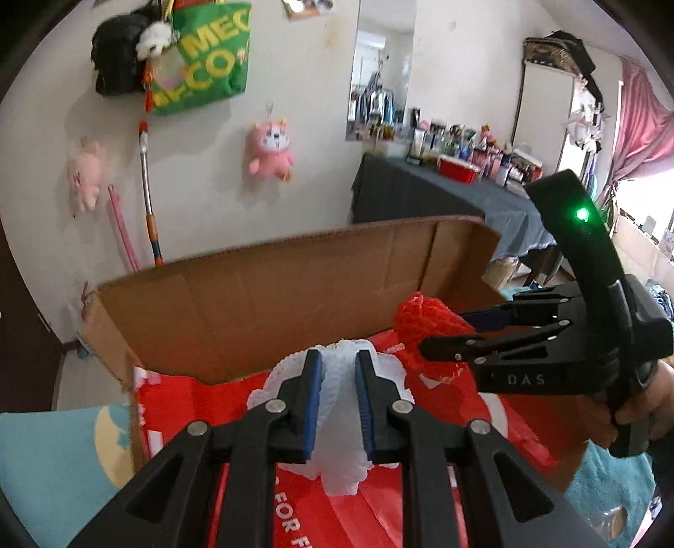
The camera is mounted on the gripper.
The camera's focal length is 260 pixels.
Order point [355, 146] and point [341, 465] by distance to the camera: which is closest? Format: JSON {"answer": "point [341, 465]"}
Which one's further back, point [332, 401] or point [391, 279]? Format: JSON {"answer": "point [391, 279]"}
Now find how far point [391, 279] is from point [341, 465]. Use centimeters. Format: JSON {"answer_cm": 17.4}
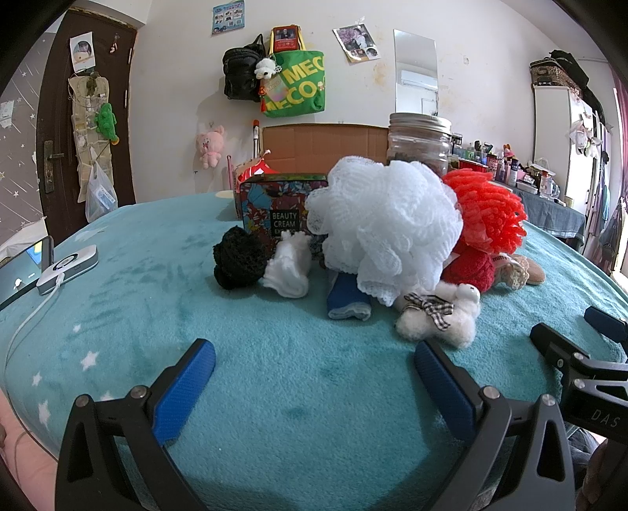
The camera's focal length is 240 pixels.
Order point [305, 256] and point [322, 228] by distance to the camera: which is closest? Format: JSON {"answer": "point [322, 228]"}
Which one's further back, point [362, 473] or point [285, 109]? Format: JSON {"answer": "point [285, 109]"}
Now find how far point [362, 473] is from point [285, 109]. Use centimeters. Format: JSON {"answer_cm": 131.3}
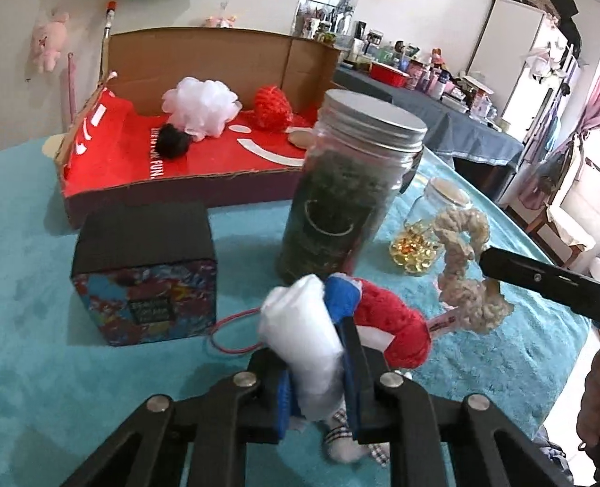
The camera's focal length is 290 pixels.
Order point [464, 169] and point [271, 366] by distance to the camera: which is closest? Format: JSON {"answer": "point [271, 366]"}
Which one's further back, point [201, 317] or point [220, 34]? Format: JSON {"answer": "point [220, 34]"}
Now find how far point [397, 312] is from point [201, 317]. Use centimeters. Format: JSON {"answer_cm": 11.3}
